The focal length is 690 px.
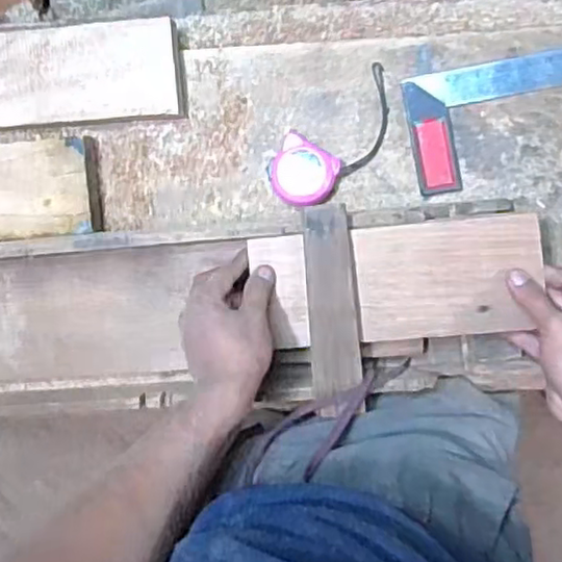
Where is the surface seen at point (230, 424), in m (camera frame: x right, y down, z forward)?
(-0.039, 0.106, 0.548)

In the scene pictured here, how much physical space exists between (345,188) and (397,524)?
1.215ft

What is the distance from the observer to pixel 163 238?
0.65 m

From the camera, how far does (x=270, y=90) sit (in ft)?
2.39

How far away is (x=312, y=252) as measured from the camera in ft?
2.06

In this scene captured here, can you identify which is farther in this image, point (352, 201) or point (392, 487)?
point (352, 201)

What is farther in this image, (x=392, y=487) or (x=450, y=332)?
(x=450, y=332)

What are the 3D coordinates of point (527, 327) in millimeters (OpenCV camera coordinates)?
(221, 38, 635)

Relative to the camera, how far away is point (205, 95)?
736mm

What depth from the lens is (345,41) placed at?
714 millimetres

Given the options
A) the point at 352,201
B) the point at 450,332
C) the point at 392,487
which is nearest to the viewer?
the point at 392,487

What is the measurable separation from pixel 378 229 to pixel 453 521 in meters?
0.24

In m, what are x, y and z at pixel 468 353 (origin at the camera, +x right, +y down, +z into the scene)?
(0.186, 0.067, 0.701)

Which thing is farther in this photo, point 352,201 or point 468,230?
point 352,201

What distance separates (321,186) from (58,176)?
0.28m

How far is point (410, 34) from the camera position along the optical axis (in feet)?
2.33

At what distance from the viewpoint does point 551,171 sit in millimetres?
701

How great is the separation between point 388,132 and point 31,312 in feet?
1.36

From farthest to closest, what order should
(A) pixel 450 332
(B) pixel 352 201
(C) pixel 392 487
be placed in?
(B) pixel 352 201 > (A) pixel 450 332 > (C) pixel 392 487

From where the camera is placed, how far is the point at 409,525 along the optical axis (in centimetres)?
46.3

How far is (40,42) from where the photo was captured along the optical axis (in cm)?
72.4

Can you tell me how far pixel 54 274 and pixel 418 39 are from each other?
452 mm
